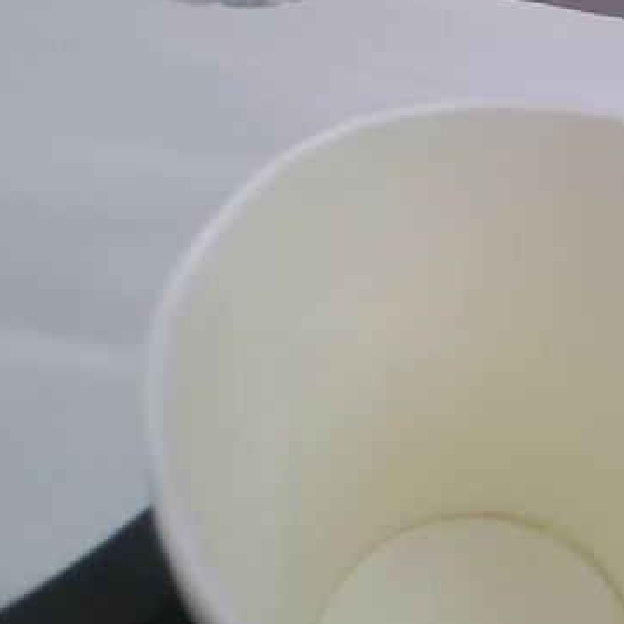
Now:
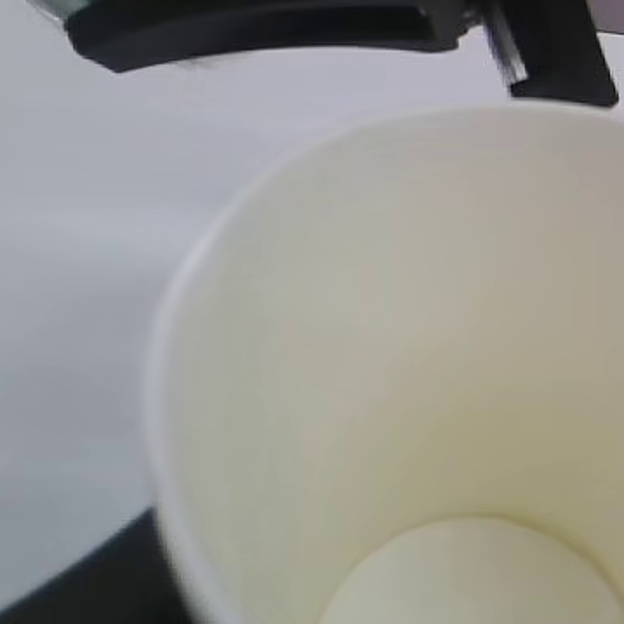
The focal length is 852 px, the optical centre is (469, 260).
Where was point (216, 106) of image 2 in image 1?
[214, 53]
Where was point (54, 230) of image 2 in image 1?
[56, 150]
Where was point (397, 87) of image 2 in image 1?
[390, 50]
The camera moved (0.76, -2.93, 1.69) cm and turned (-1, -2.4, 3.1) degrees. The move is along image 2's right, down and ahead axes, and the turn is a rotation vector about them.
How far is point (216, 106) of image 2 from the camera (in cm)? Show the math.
In image 1: (214, 53)
Lens distortion: small
With the camera's turn undone = (214, 53) rotated by (1, 2.4, -3.1) degrees = (240, 53)
Parallax in y = 53 - 106 = -53 px
Pixels from centre = 53 - 260 = -207 px
Depth = (focal length × move down - pixels from centre × move ahead) / parallax = (852 × (-2.93) - (-207) × 1.69) / (-53) = (-2496.36 - (-349.83)) / (-53) = -2146.53 / (-53) = 40.5 cm
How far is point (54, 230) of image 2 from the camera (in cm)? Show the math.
In image 1: (56, 150)
Lens distortion: small
With the camera's turn undone = (56, 150) rotated by (1, 2.4, -3.1) degrees = (93, 158)
Parallax in y = 158 - 230 = -72 px
Pixels from centre = 158 - 260 = -102 px
Depth = (focal length × move down - pixels from centre × move ahead) / parallax = (852 × (-2.93) - (-102) × 1.69) / (-72) = (-2496.36 - (-172.38)) / (-72) = -2323.98 / (-72) = 32.3 cm
